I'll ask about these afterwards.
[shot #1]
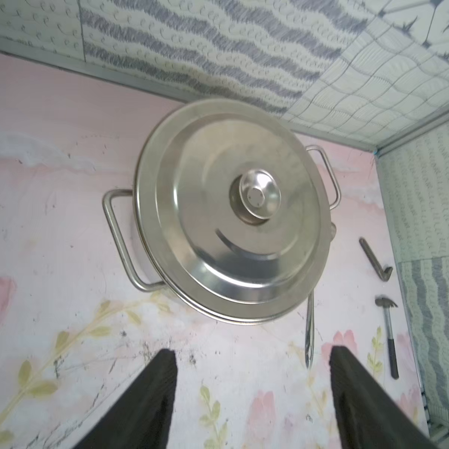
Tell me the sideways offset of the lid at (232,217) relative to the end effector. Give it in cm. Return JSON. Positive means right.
{"right_cm": -2.2}
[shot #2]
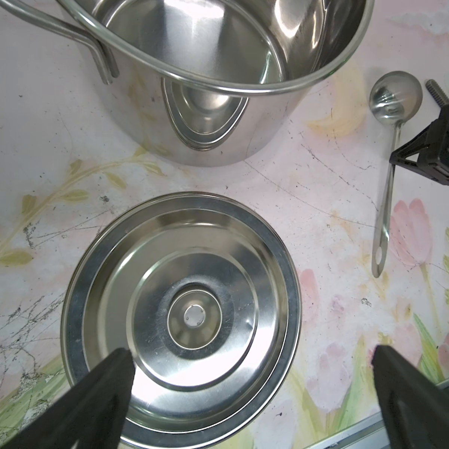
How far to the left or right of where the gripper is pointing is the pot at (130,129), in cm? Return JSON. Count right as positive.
{"right_cm": -13.0}
